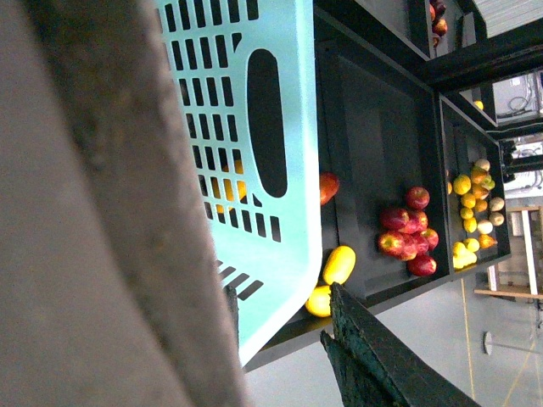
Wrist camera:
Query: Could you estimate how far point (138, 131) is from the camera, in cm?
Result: 7.7 centimetres
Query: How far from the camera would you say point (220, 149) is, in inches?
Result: 11.0 inches
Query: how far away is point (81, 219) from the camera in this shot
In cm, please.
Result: 6.3 centimetres
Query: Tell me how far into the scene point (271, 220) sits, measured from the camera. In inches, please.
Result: 10.4 inches
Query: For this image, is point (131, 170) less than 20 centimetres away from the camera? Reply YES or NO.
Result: YES
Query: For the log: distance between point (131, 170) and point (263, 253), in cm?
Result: 20.5 centimetres
